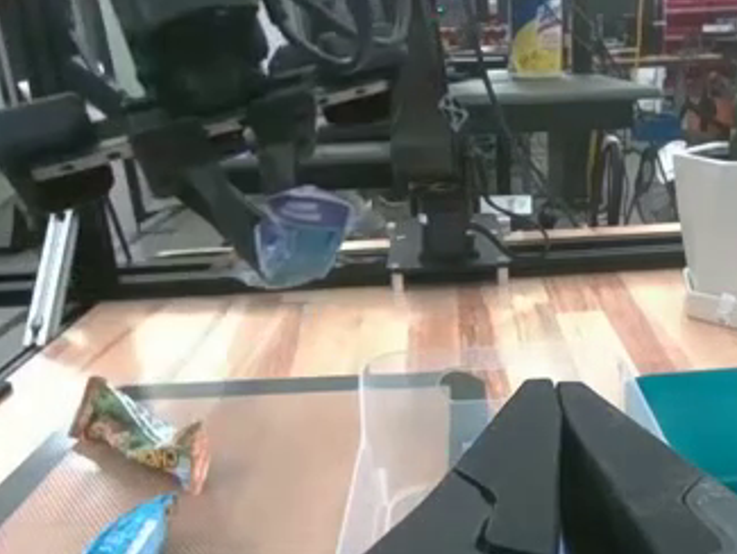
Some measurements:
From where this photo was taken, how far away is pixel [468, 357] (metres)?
0.565
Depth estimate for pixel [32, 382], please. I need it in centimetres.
62.0
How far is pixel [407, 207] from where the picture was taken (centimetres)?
79.2
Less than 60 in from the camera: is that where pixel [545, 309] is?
Yes
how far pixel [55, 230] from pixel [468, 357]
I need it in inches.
16.2
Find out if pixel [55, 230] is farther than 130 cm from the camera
No
